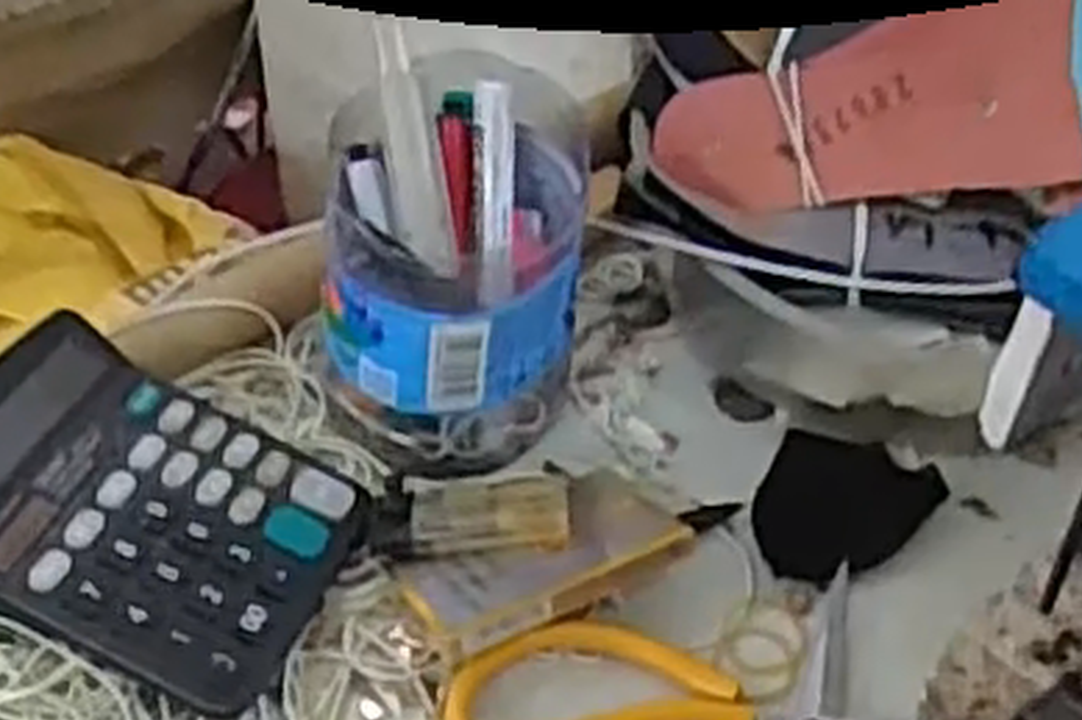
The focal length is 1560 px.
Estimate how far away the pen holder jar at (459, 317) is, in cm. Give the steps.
Edges: (467, 50), (440, 475)
Real span ≈ 16.1 cm
Span in pixels = √((467 − 440)² + (475 − 50)²) = 426 px
Distance from the camera = focal length × real span / span in pixels = 1560 × 16.1 / 426 = 59.0 cm
